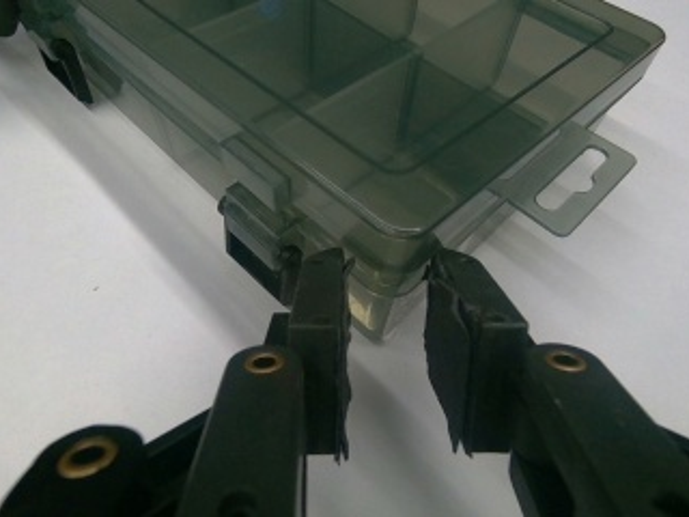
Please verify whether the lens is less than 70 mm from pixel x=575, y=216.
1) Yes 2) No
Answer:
2
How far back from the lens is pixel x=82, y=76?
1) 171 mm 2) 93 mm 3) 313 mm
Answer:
1
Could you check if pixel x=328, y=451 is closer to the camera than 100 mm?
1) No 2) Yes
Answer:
2
